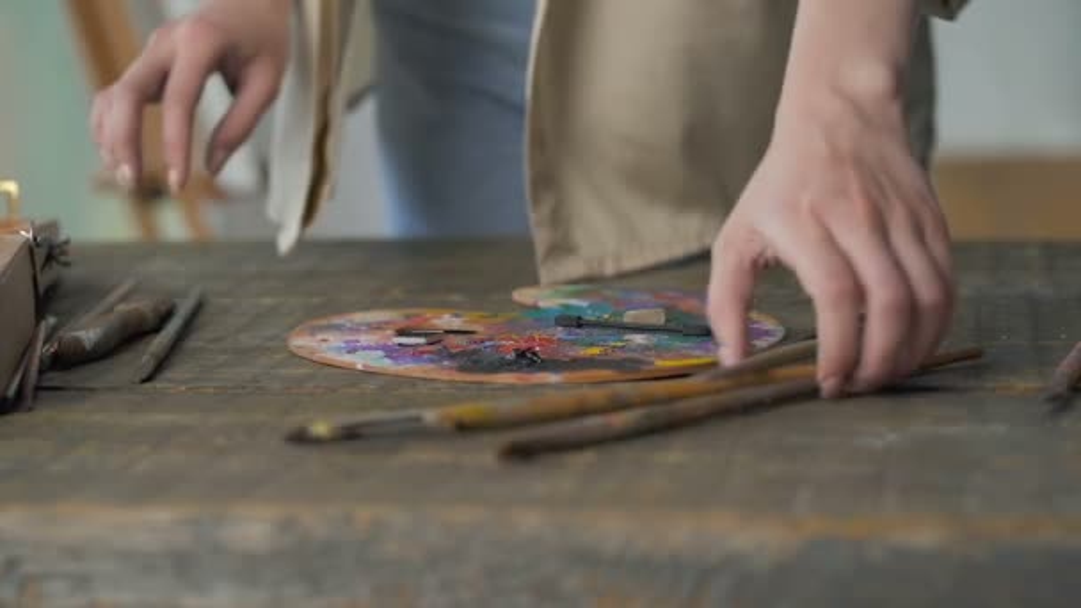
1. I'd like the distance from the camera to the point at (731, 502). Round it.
89 cm
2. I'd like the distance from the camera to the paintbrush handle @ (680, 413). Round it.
99 cm
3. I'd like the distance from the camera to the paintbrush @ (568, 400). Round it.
99 cm
